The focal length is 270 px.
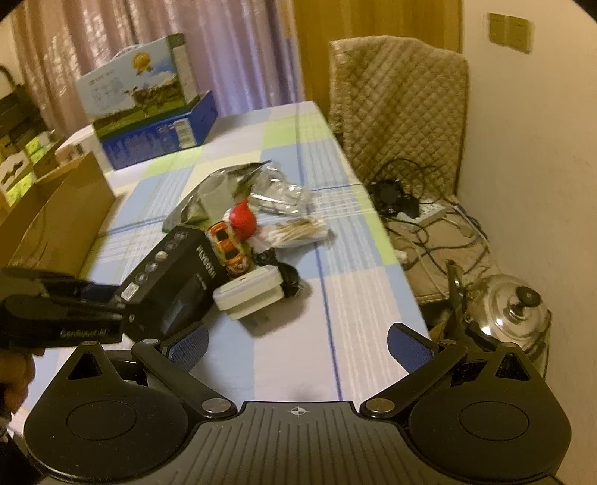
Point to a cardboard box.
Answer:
(63,224)

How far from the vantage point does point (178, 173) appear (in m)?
0.530

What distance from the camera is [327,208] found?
1.274 ft

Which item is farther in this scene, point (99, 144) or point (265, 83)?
point (265, 83)

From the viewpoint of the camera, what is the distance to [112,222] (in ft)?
1.492

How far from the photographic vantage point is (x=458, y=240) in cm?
72.2

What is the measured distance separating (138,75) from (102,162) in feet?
0.916

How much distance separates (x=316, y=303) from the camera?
286 mm

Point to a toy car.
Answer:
(227, 250)

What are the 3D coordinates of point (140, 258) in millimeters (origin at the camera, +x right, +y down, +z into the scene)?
(-237, 0, 375)

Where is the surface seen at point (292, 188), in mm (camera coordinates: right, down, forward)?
(-7, -99, 382)

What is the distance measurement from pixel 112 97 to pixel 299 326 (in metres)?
0.658

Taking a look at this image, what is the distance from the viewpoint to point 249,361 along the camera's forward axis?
250 mm

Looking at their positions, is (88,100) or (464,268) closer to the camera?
(88,100)

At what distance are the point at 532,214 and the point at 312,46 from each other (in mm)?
708

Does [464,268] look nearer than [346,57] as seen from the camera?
No

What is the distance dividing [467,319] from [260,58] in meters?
1.499

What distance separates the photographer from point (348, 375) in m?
0.229

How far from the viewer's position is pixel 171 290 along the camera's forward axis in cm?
23.7

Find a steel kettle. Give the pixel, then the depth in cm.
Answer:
[511, 309], 38.2 cm

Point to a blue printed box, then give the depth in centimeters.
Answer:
(149,108), 51.4 centimeters
